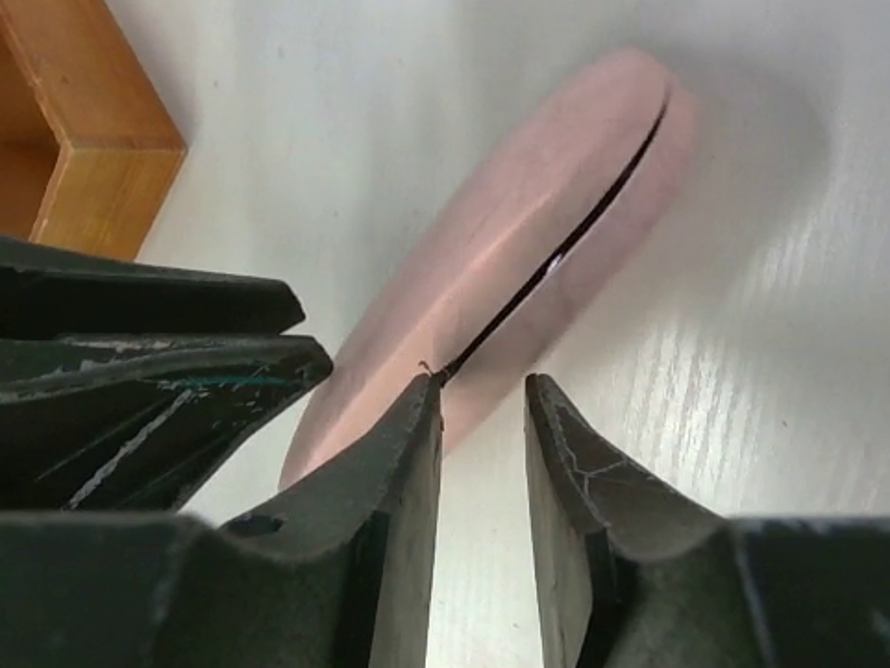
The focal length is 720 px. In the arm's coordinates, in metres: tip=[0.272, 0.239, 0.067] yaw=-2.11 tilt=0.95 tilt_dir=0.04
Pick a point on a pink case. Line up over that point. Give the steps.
Pink case: at (589, 173)
Spot straight below the gripper: (613, 343)
Offset right in the image ~ 0.017 m, after correcting for the viewing angle (in raw pixels, the point is left of the landing spot)
Offset up in the image ~ 0.043 m
Image right, in the arm's axes = (cos(yaw), sin(yaw)) = (cos(-2.11), sin(-2.11)) = (-0.513, -0.858)
Image up, in the arm's axes = (-sin(yaw), cos(yaw)) = (0.858, -0.513)
Move = offset right * image right + offset up * image up = 0.017 * (-0.513, -0.858) + 0.043 * (0.858, -0.513) = (0.028, -0.037) m
New position = tip + move = (0.272, 0.239) + (0.028, -0.037) = (0.300, 0.202) m
Distance to move = sqrt(0.028**2 + (-0.037)**2) = 0.046 m
Lined up before the move (within 0.02 m)? 0.046 >= 0.02, so no
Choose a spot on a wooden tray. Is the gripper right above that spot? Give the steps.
Wooden tray: at (61, 137)
Spot straight below the gripper: (613, 343)
Offset right in the image ~ -0.205 m
Offset up in the image ~ 0.063 m
Image right, in the arm's axes = (cos(yaw), sin(yaw)) = (cos(-2.11), sin(-2.11)) = (-0.513, -0.858)
Image up, in the arm's axes = (-sin(yaw), cos(yaw)) = (0.858, -0.513)
Move = offset right * image right + offset up * image up = -0.205 * (-0.513, -0.858) + 0.063 * (0.858, -0.513) = (0.159, 0.144) m
New position = tip + move = (0.272, 0.239) + (0.159, 0.144) = (0.431, 0.383) m
Distance to move = sqrt(0.159**2 + 0.144**2) = 0.215 m
Lined up (within 0.02 m)? 0.215 >= 0.02, so no
